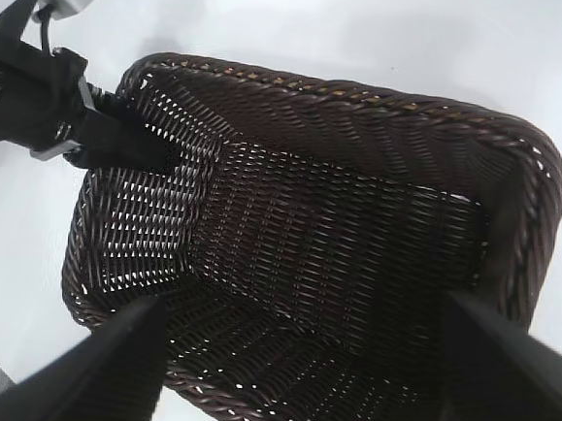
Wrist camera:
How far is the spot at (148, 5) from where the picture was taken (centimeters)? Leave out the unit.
56.5
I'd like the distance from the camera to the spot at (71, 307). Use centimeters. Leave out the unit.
35.1
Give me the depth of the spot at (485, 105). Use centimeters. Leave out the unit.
34.1
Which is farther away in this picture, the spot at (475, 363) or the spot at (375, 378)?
spot at (375, 378)
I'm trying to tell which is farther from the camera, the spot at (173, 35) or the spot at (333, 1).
spot at (173, 35)
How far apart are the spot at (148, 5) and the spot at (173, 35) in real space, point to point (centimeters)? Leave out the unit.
6.8
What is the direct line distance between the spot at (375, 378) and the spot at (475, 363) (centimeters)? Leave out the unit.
22.2
